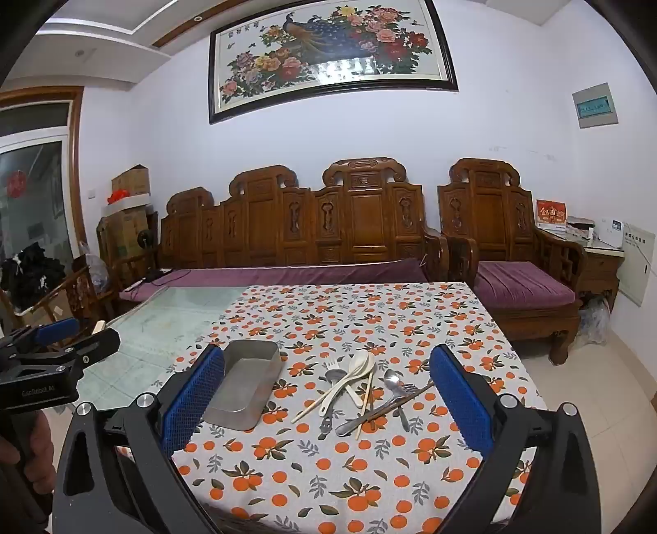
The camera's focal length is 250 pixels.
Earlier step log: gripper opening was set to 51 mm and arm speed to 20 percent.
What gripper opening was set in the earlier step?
51 mm
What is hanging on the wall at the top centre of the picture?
It is a dark-framed picture of a peacock among colourful flowers.
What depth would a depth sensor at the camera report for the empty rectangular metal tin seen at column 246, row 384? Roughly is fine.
I'd say 47 cm.
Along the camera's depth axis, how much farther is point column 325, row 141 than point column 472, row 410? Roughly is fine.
By about 141 cm.
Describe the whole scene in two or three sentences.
A gripper with two blue-padded jaws reaches toward a table covered with a printed cloth, where an empty grey container and a pile of utensils are lying. Behind the table are carved wooden seats with purple cushions against a white wall. A large framed picture hangs above them, and there are cardboard boxes to the left.
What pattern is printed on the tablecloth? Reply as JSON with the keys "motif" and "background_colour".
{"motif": "orange fruits with leaves", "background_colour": "white"}
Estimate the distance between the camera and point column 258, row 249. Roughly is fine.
169 cm or so.
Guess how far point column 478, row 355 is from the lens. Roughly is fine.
Roughly 47 cm.
